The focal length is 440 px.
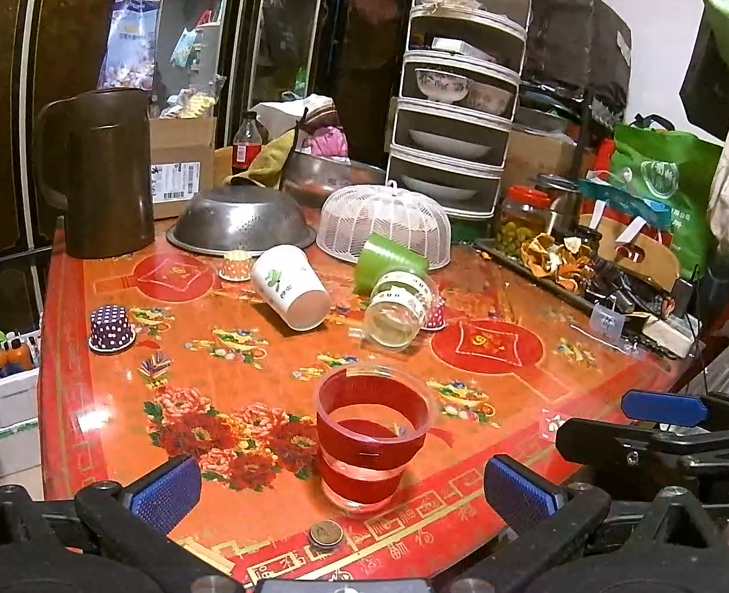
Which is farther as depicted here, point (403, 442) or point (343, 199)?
point (343, 199)

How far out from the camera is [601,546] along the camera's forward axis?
3.13 inches

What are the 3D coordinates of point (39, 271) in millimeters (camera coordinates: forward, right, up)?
(1041, -958, 111)

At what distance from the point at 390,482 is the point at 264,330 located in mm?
257

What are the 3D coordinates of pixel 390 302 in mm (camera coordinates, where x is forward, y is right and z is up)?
(441, 26, -6)

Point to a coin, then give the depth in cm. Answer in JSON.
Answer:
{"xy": [325, 533], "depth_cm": 24.4}

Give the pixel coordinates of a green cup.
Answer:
(390, 262)

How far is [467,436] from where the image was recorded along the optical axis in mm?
360

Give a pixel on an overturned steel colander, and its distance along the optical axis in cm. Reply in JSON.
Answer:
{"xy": [242, 223], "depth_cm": 66.4}

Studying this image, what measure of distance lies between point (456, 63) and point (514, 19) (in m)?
0.164

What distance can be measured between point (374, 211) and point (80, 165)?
457 millimetres

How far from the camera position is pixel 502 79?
74.5cm

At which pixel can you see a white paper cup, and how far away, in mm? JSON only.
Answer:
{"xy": [290, 288], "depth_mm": 447}

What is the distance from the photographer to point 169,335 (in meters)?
0.428

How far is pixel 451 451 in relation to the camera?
1.111 feet

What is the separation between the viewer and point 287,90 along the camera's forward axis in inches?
53.69

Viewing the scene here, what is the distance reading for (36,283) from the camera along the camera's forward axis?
1.046m

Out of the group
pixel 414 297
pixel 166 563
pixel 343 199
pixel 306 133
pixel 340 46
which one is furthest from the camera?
pixel 340 46

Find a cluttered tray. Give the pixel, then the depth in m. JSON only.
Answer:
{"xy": [565, 259], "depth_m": 0.754}

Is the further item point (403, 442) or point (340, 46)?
point (340, 46)

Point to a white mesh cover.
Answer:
(383, 223)

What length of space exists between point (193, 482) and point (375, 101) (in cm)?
166.3

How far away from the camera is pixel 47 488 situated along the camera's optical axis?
0.227 metres
